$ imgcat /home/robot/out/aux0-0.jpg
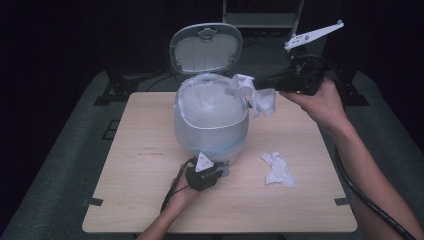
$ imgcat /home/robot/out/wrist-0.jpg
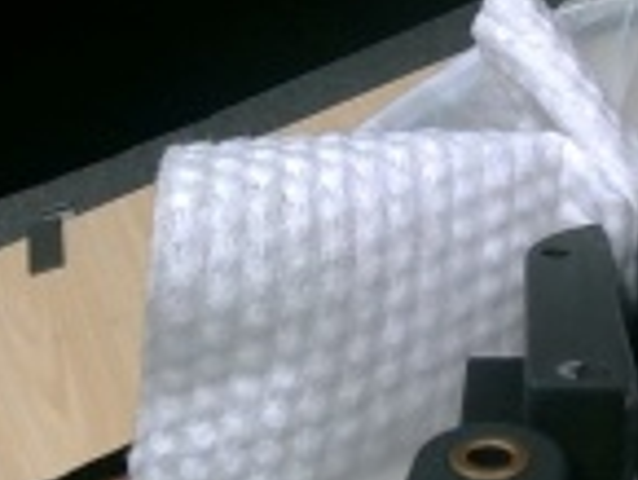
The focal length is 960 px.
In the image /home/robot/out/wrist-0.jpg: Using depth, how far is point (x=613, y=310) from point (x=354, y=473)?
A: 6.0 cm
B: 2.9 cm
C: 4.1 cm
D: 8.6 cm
A
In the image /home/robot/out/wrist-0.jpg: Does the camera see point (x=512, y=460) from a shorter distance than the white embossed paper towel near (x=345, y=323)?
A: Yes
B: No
A
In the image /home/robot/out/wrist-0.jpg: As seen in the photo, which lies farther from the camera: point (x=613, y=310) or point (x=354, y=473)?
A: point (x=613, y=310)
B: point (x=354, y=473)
B
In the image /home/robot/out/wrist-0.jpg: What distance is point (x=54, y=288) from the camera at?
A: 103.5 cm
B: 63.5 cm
B
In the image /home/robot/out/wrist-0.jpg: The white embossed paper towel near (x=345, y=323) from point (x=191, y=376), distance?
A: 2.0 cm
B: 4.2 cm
A
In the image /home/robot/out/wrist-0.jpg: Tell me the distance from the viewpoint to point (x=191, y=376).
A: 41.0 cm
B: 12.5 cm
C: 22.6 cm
B
